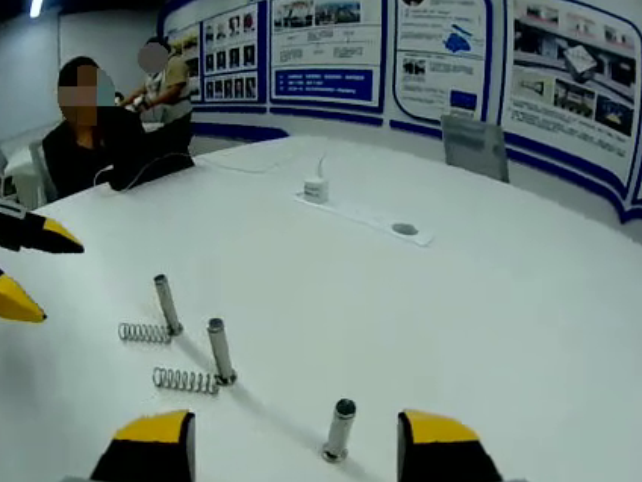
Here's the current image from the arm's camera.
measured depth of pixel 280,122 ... 2.88 metres
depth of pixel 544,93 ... 1.43 metres
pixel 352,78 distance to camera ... 2.25 metres
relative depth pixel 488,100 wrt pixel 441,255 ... 1.28 metres
